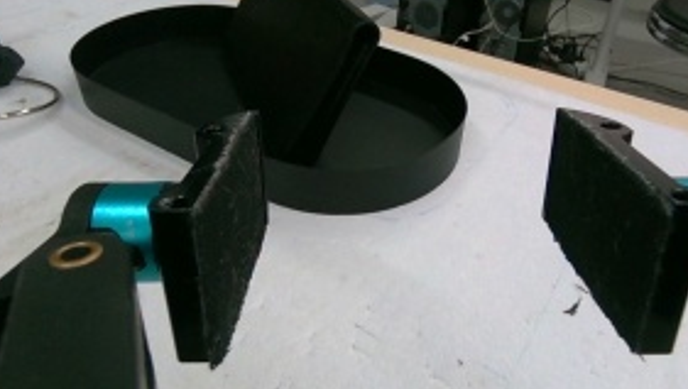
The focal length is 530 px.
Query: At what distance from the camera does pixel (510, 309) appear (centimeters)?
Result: 23.6cm
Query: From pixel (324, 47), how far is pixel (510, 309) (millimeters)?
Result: 169mm
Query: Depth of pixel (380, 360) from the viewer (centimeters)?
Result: 21.5cm
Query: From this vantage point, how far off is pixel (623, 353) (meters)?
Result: 0.217m
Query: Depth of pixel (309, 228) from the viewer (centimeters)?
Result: 27.6cm
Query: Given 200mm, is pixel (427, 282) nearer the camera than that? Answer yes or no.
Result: No
